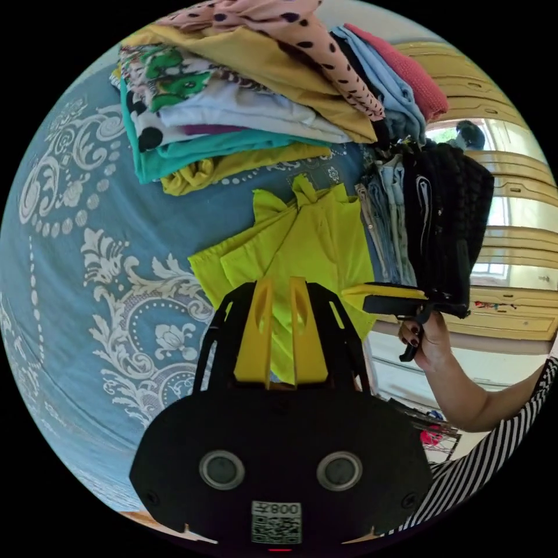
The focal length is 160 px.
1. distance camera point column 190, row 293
approx. 19.2 centimeters
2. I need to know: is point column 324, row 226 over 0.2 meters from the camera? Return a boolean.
true
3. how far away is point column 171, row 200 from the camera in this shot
approx. 16.6 centimeters
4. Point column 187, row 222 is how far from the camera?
approx. 18.2 centimeters
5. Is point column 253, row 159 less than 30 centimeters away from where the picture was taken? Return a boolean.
true
